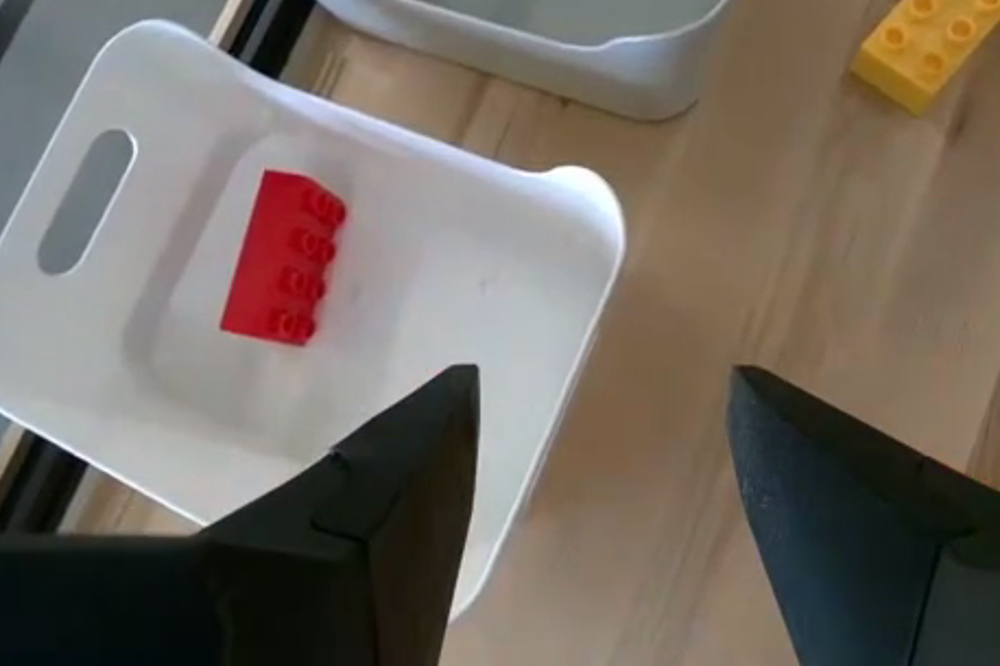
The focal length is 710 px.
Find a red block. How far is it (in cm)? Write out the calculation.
Pixel: (300, 210)
Opposite edges: (264, 339), (308, 178)
Apparent size = sqrt((308 - 264)^2 + (339 - 178)^2) = 167 px
Real size: about 6.3 cm
Distance = focal length * real size / apparent size = 710 * 6.3 / 167 = 26.8 cm
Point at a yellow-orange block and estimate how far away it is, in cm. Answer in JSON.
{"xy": [918, 51], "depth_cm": 25.4}
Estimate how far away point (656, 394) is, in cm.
26.4
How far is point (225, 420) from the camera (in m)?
0.288
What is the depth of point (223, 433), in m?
0.287
